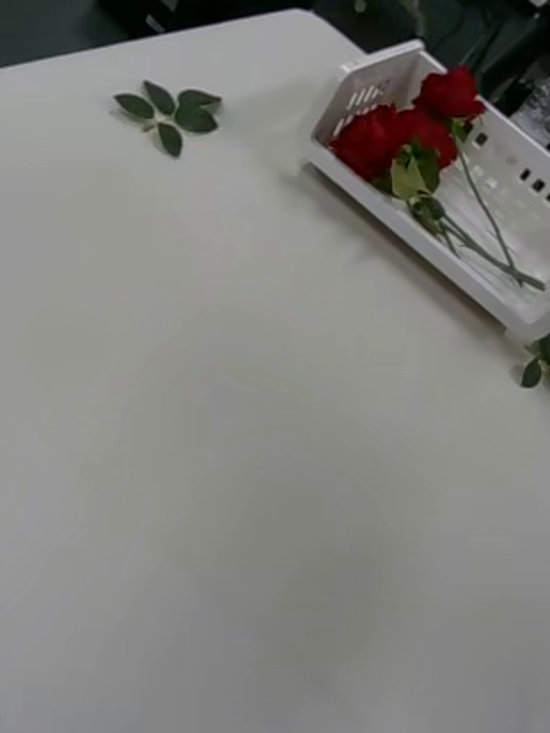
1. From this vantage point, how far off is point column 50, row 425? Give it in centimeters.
Approximately 46.8 cm.
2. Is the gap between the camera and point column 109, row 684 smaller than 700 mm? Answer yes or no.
Yes.
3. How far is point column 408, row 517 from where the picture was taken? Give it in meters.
Approximately 0.560 m.
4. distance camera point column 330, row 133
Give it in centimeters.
Approximately 81.5 cm.
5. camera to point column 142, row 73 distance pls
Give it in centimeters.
Approximately 76.6 cm.
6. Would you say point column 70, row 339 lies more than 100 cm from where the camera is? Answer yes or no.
No.
